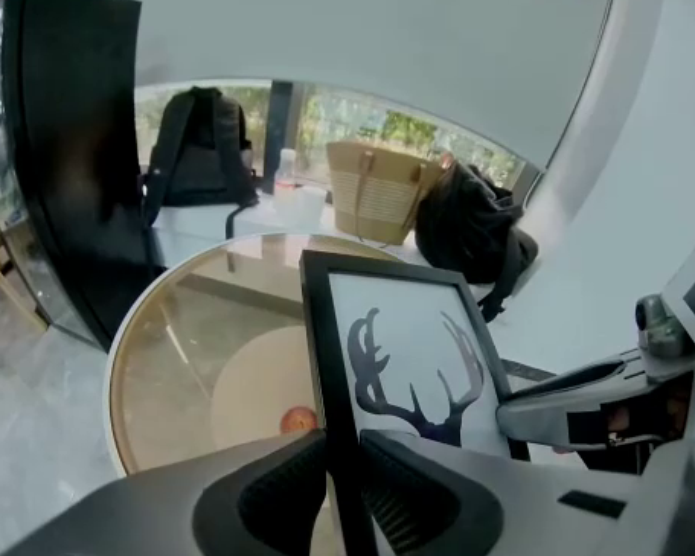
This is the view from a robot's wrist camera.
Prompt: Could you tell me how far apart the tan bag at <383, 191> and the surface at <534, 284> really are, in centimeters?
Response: ~58.2 cm

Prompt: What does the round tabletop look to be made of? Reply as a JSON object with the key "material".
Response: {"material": "glass"}

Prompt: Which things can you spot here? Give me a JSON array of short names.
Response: ["picture frame", "round table", "red fruit", "black backpack", "plastic bottle", "tan tote bag", "black bag", "window", "gripper jaws", "second robot gripper"]

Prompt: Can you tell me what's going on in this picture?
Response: A gripper holds a black-framed picture of antlers over a round glass-topped table, with another gripper at the right and several bags along a window ledge behind.

